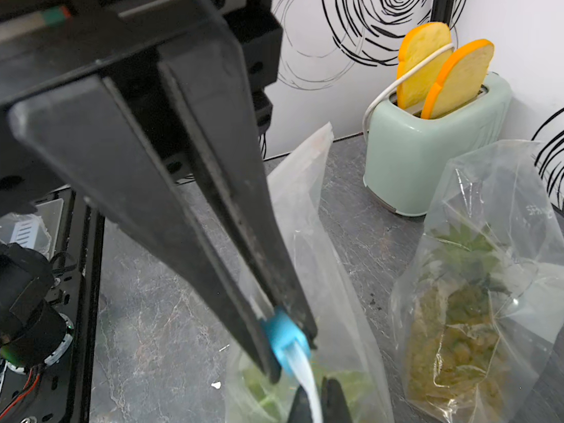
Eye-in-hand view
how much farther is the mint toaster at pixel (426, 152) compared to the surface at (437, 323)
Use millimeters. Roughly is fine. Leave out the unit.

129

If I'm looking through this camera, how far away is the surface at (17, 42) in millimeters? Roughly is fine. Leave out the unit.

76

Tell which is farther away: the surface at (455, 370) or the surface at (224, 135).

surface at (455, 370)

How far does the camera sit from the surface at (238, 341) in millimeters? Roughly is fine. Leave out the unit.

86

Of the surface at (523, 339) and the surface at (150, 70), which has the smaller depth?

surface at (150, 70)

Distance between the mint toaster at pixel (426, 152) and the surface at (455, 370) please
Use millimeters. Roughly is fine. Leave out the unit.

261

